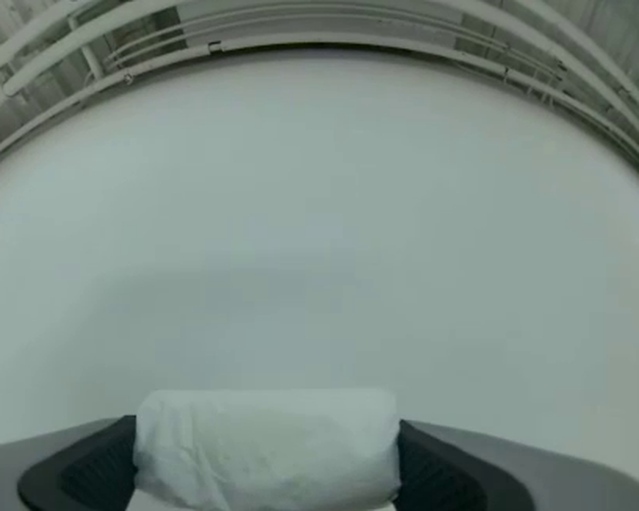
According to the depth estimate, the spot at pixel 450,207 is 395 mm from the camera.
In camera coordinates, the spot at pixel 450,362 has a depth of 240 mm.
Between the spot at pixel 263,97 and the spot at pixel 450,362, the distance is 741 mm.
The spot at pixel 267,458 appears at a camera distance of 55 mm.
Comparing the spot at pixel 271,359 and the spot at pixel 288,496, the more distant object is the spot at pixel 271,359.
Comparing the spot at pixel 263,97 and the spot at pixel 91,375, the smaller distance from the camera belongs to the spot at pixel 91,375.
